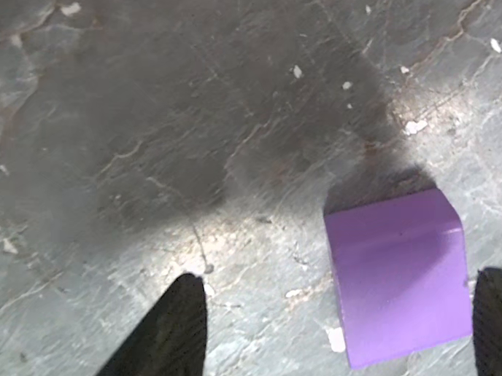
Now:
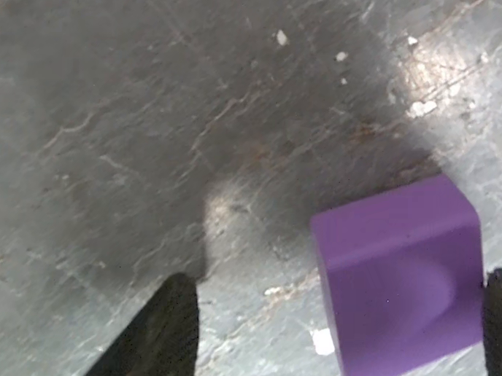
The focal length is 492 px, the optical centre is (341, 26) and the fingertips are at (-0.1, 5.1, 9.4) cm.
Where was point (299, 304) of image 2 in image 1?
[316, 305]
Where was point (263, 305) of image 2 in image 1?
[285, 306]
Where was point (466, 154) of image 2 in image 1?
[454, 165]
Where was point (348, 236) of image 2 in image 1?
[351, 236]
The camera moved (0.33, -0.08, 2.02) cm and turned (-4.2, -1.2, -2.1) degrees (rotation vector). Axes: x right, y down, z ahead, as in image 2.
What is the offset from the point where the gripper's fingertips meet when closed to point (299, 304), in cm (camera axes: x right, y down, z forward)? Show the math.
In image 1: (316, 305)
Lens distortion: small
Without the rotation = (316, 305) rotated by (4.2, 1.2, 2.1) degrees = (318, 258)
Shift in y = 258 - 304 = -46 px
Pixels from centre = 258 - 26 = 232 px
Depth = (focal length * move down - pixels from centre * move ahead) / shift = (492 * (-0.08) - 232 * 2.02) / (-46) = (-39.36 - 468.64) / (-46) = -508 / (-46) = 11.0 cm
Right of the camera ~ -0.9 cm
Down from the camera ~ 5.9 cm
Offset = (right, down, depth) - fingertips = (-0.9, 5.9, 11.0) - (-0.1, 5.1, 9.4) = (-0.8, 0.8, 1.6) cm
If I closed now, would that point be between the fingertips? maybe
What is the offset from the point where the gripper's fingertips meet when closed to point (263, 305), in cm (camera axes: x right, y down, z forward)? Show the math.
In image 1: (285, 306)
Lens distortion: small
Without the rotation = (285, 306) rotated by (4.2, 1.2, 2.1) degrees = (288, 258)
Shift in y = 258 - 305 = -47 px
Pixels from centre = 258 - 26 = 232 px
Depth = (focal length * move down - pixels from centre * move ahead) / shift = (492 * (-0.08) - 232 * 2.02) / (-47) = (-39.36 - 468.64) / (-47) = -508 / (-47) = 10.8 cm
Right of the camera ~ -1.7 cm
Down from the camera ~ 5.8 cm
Offset = (right, down, depth) - fingertips = (-1.7, 5.8, 10.8) - (-0.1, 5.1, 9.4) = (-1.6, 0.7, 1.4) cm
If I closed now, would that point be between the fingertips? maybe
